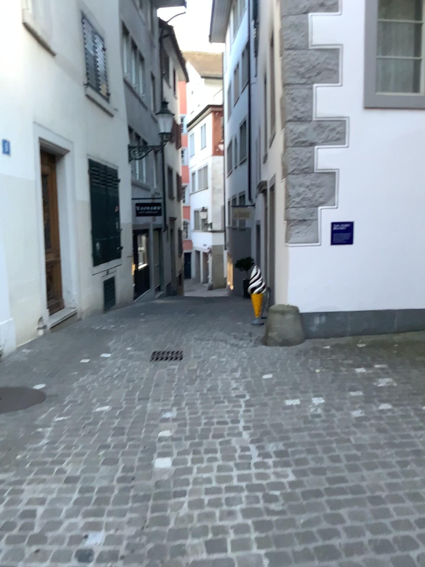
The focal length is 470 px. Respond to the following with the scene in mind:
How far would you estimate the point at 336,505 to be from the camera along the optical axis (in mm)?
2236

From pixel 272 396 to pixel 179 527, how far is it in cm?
182

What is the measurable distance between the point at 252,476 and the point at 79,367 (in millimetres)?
2856

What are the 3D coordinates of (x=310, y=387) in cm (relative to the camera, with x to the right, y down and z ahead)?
(83, 93, 399)

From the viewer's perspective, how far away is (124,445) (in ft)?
9.96

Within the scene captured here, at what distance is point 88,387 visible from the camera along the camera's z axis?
427 centimetres

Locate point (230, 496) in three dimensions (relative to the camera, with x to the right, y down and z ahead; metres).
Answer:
(0.09, 1.10, 2.37)

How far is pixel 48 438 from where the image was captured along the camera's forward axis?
10.4 feet

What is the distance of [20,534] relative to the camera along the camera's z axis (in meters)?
2.12

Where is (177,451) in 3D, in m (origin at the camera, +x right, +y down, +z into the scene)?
(-0.21, 1.08, 2.91)

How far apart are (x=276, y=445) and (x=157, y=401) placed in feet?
4.24

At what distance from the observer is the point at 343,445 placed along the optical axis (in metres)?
2.85

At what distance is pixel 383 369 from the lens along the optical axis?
4414 mm

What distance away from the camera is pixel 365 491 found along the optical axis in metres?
2.33

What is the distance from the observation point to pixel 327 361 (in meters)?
4.85
